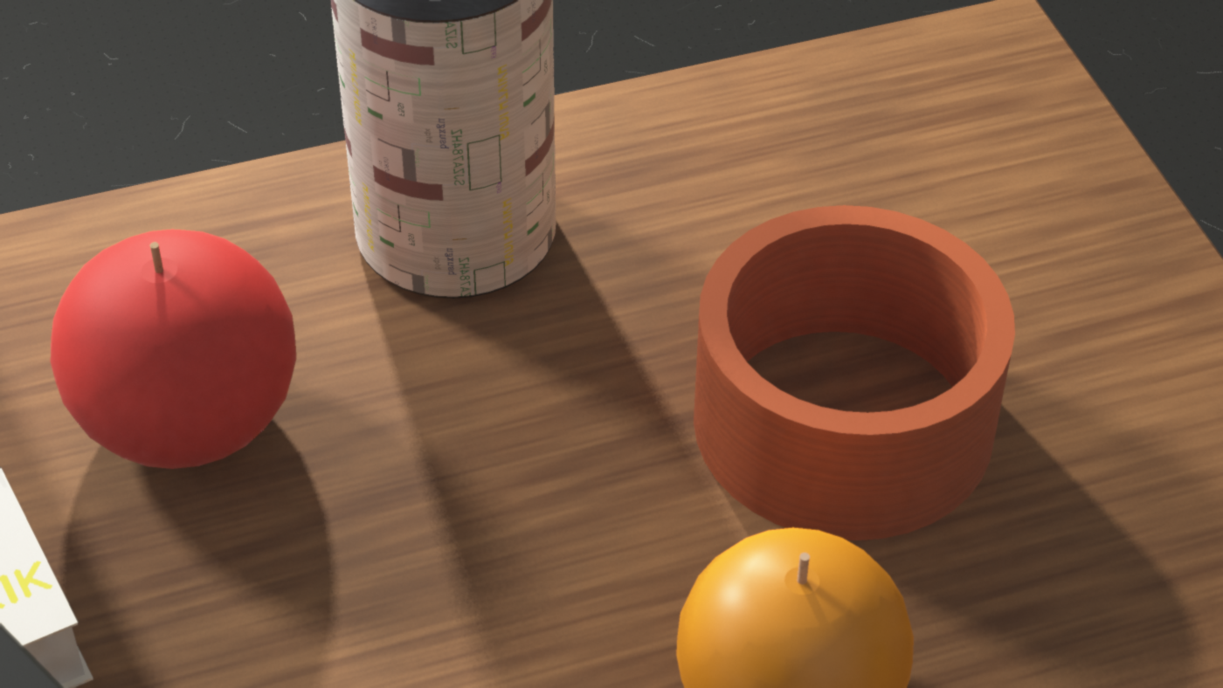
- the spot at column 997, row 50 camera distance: 83 cm.
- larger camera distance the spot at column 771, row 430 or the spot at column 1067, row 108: The spot at column 1067, row 108.
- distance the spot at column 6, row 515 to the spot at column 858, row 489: 24 cm.
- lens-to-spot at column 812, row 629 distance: 59 cm.
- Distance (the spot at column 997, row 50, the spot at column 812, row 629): 31 cm.
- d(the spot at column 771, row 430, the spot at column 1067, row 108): 22 cm.
